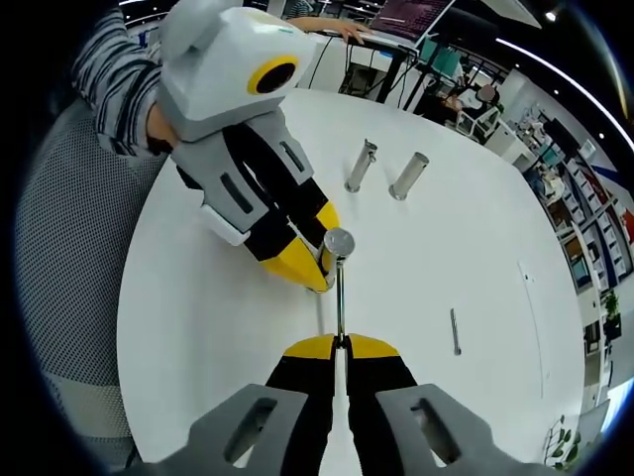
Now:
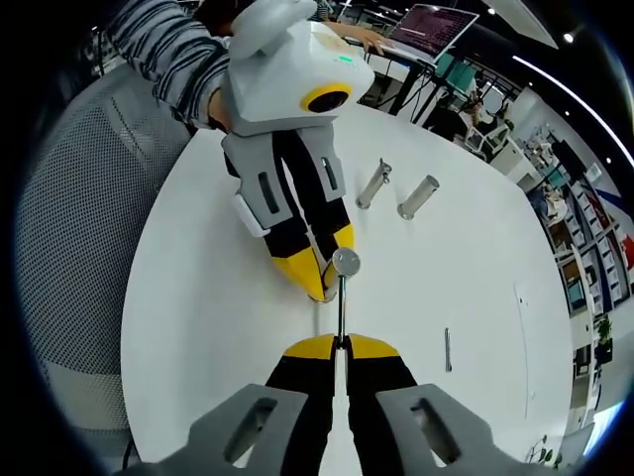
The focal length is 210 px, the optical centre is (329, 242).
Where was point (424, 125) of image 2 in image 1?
[414, 112]
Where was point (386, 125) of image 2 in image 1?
[372, 111]
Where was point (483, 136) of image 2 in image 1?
[474, 120]
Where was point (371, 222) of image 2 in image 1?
[362, 204]
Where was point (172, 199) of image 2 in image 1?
[160, 200]
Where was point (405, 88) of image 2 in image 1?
[390, 77]
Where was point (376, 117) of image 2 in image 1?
[362, 105]
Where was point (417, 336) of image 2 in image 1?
[420, 320]
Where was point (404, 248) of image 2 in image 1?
[399, 229]
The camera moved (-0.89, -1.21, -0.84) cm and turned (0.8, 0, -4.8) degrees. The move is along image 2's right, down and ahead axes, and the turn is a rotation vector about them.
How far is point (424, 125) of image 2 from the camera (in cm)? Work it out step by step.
In image 1: (414, 112)
Lens distortion: too large to triangulate
Estimated depth: about 182.7 cm
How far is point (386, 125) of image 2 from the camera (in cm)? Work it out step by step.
In image 1: (372, 111)
Lens distortion: too large to triangulate
Estimated depth: about 39.8 cm
